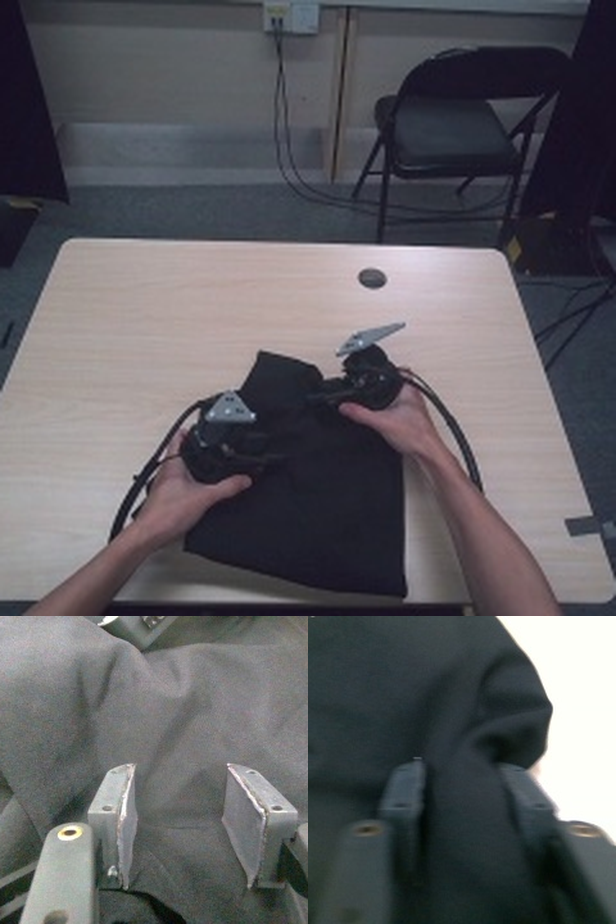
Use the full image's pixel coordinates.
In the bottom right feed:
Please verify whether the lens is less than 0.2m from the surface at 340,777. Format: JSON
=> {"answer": true}
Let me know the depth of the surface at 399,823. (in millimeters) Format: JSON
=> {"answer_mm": 75}
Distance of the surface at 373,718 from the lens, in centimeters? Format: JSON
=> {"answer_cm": 15.3}
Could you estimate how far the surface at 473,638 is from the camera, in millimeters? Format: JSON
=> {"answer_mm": 163}
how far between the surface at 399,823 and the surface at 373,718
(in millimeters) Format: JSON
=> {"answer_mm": 95}
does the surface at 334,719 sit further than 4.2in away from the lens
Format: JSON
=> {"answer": true}
